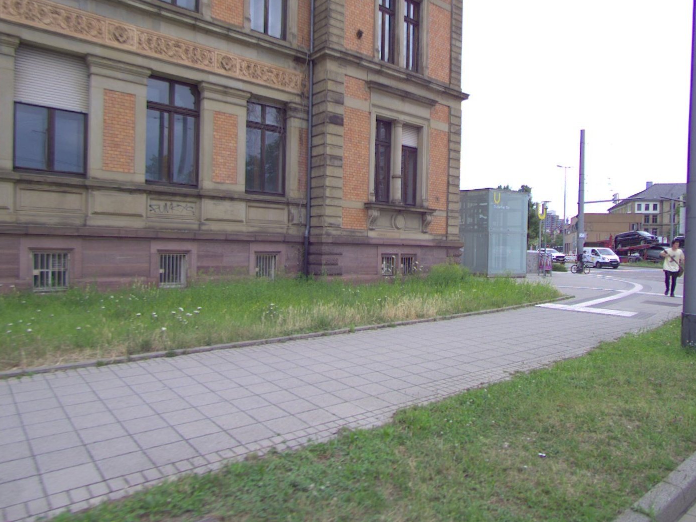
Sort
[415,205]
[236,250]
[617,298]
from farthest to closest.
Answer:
[415,205] > [617,298] > [236,250]

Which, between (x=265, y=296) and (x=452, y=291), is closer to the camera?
(x=265, y=296)

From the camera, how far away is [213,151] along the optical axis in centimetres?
1265

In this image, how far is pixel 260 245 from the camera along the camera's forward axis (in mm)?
13487

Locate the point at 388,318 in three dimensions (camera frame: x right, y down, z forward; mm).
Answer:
(687, 943, 8579)

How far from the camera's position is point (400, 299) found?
372 inches

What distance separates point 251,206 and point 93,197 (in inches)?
156

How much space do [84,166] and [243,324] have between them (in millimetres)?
6591

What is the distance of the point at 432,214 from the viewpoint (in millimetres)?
16432

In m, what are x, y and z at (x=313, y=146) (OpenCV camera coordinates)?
(-1.00, -3.19, 14.26)

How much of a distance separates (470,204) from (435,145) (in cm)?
867

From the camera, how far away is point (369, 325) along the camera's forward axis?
7.97m

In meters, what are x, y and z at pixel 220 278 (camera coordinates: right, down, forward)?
(-2.78, 0.36, 10.81)

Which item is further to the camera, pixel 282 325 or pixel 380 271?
pixel 380 271

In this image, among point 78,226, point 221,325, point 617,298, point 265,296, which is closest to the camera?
point 221,325

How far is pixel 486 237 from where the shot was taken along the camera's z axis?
942 inches

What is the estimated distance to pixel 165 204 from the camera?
11977 mm

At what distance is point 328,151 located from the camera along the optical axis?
1396 centimetres

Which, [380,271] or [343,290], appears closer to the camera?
[343,290]

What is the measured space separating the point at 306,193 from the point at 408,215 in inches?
143

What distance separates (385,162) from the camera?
53.3 feet

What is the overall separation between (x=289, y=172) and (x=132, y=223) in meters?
4.58

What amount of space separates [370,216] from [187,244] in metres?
5.44
